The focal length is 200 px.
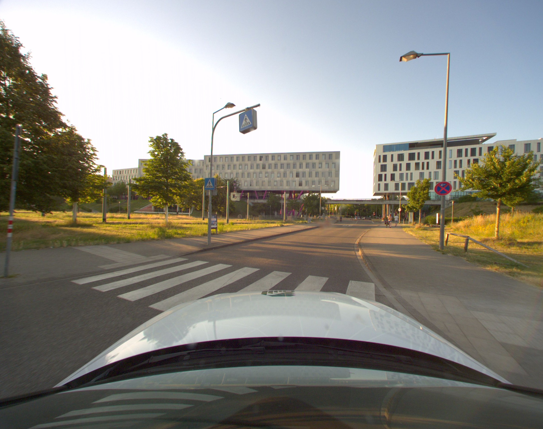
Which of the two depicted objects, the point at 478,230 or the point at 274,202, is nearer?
the point at 478,230

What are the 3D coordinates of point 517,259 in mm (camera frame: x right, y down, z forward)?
(8189, 1528, 6867)

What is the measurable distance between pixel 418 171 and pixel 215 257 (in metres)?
83.2

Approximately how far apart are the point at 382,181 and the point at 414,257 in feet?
253

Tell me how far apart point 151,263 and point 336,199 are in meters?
68.3

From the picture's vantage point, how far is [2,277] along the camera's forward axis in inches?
188

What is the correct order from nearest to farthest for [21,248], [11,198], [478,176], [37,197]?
[21,248] < [11,198] < [478,176] < [37,197]

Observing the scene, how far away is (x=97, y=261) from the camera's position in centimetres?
637

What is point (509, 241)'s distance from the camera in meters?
10.6

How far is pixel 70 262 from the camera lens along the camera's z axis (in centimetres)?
617

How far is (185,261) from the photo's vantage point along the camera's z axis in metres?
6.66

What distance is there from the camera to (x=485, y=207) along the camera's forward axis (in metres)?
45.0

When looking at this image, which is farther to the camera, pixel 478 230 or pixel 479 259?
pixel 478 230

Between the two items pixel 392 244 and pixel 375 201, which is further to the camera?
pixel 375 201

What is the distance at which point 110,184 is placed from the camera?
19.8m

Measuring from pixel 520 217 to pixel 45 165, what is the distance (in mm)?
32626

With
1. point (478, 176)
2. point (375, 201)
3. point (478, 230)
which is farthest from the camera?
point (375, 201)

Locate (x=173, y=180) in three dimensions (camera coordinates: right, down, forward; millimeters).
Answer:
(-10358, -3263, 20745)

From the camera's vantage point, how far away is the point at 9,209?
9893 millimetres

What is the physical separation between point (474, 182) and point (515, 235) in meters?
4.87

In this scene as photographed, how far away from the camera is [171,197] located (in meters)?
19.3

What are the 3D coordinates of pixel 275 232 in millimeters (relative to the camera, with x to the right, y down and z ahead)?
(-17, 1566, 16646)

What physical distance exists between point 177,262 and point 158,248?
248cm
